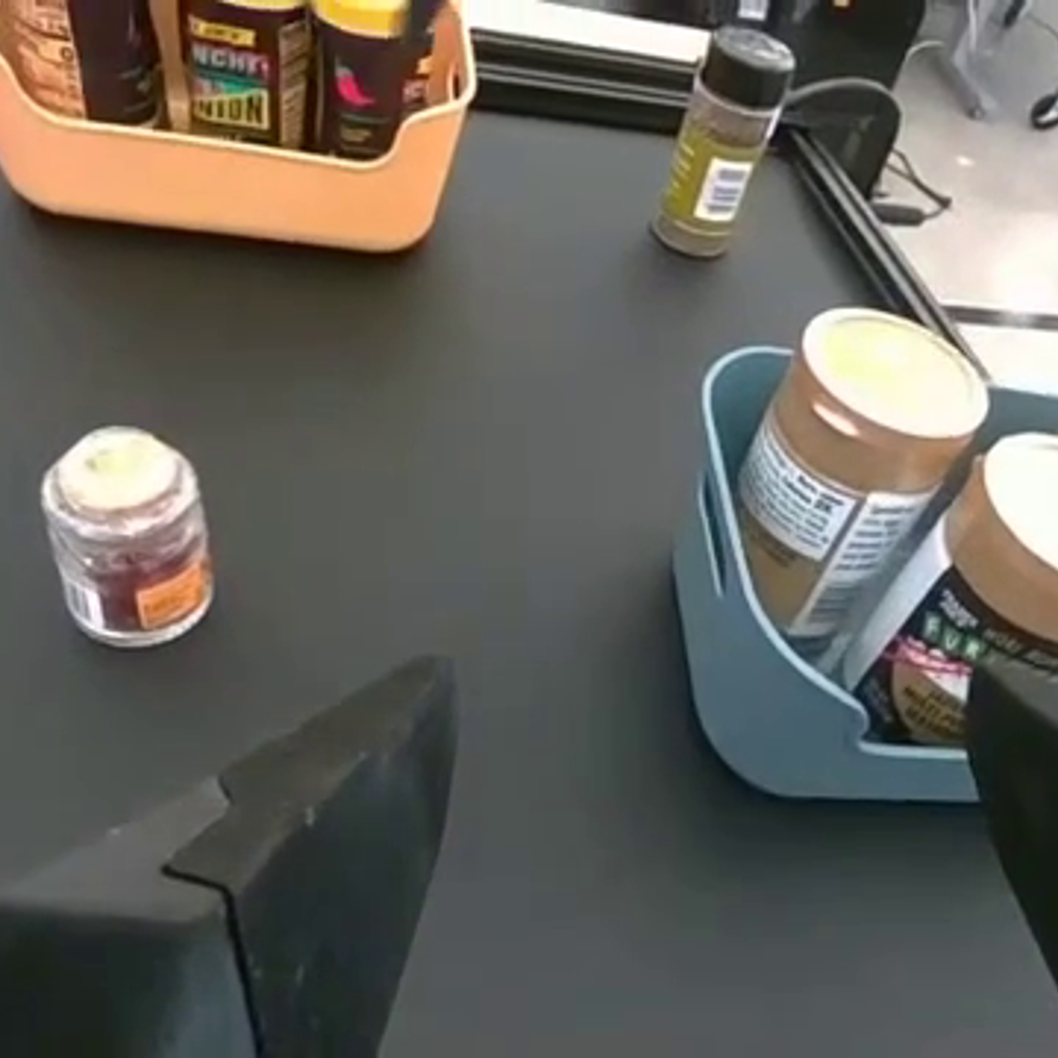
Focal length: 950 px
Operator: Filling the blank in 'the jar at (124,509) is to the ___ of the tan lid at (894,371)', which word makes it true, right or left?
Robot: Left
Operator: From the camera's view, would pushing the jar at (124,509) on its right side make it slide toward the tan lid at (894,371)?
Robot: No
